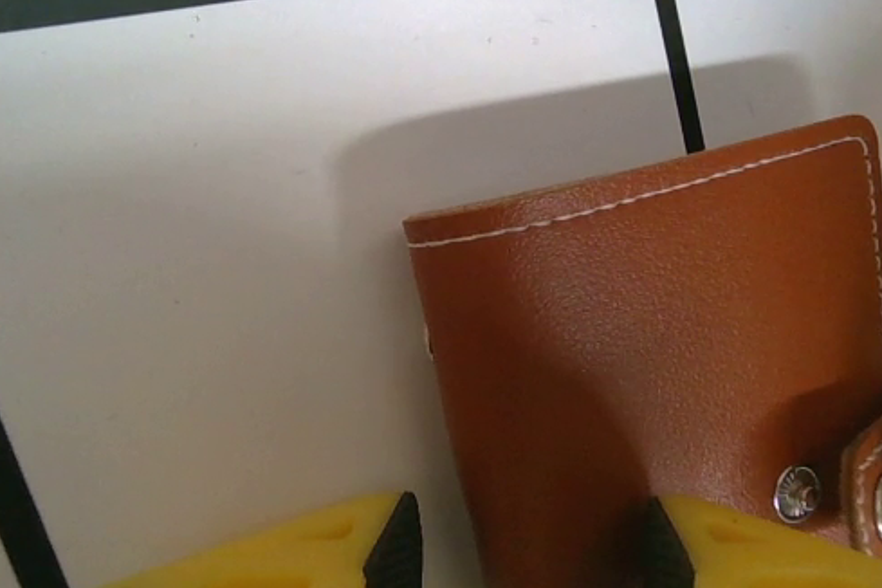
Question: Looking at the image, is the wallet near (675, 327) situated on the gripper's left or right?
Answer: right

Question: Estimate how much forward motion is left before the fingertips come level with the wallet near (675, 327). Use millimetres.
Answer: 10 mm

